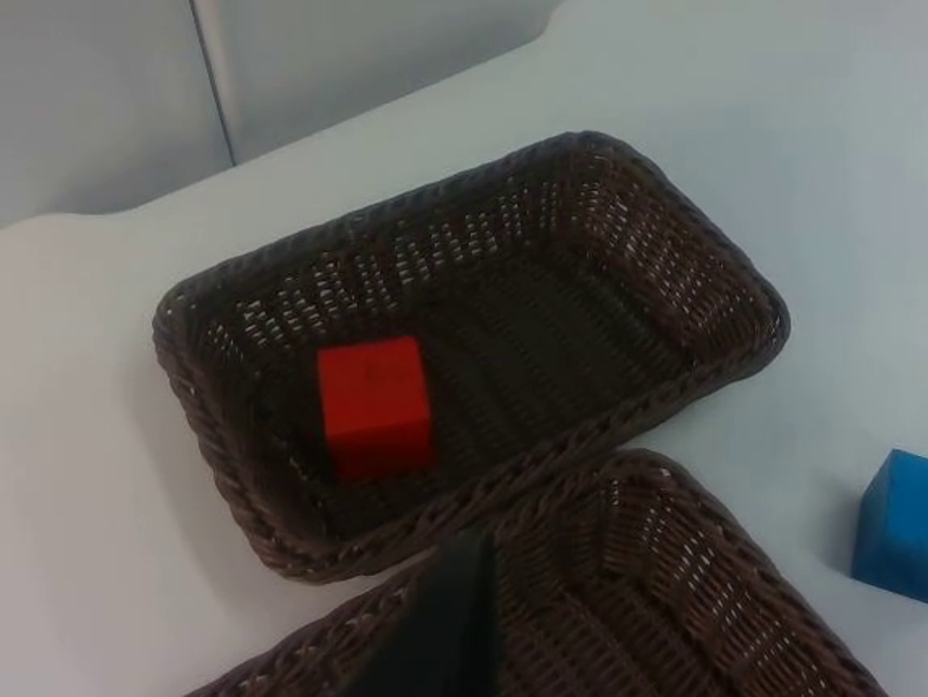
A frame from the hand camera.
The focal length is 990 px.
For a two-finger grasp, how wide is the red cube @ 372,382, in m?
0.049m

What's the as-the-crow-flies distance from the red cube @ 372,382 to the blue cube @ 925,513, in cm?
26.7cm

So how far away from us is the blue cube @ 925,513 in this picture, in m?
0.464m

